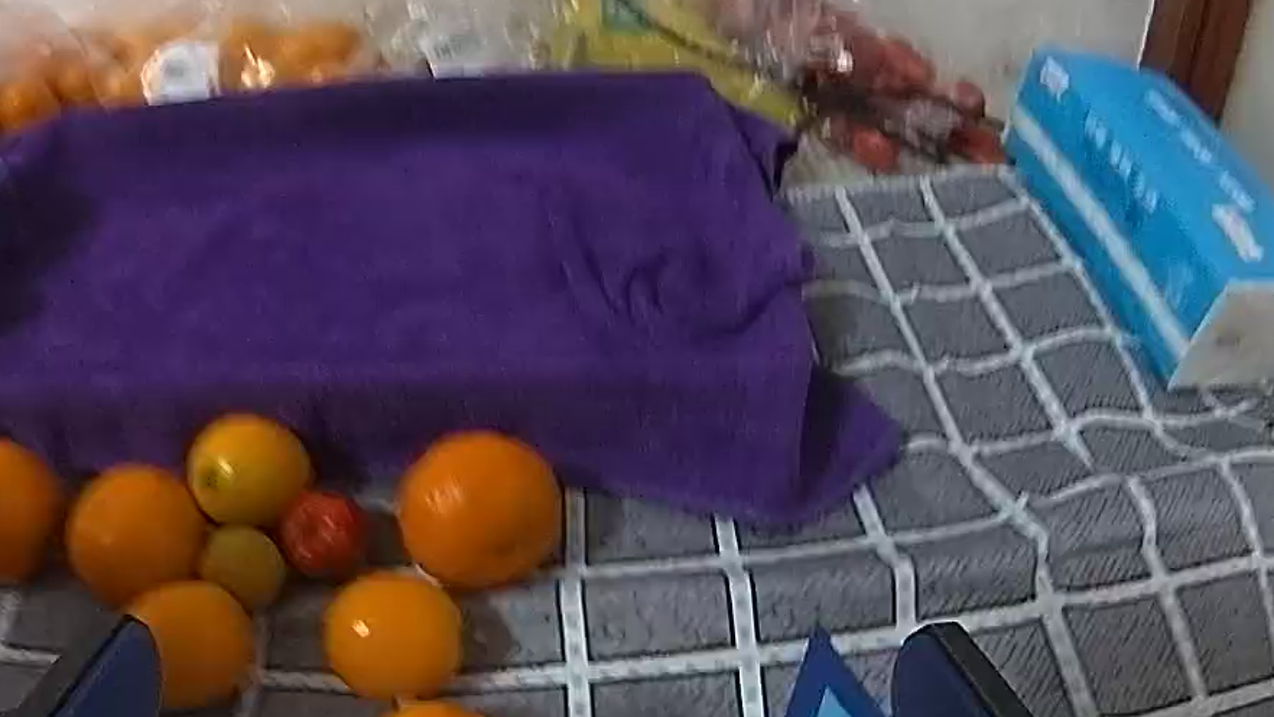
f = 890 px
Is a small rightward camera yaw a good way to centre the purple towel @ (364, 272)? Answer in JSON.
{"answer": "no"}
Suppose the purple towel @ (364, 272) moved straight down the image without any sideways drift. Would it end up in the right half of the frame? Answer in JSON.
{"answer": "no"}
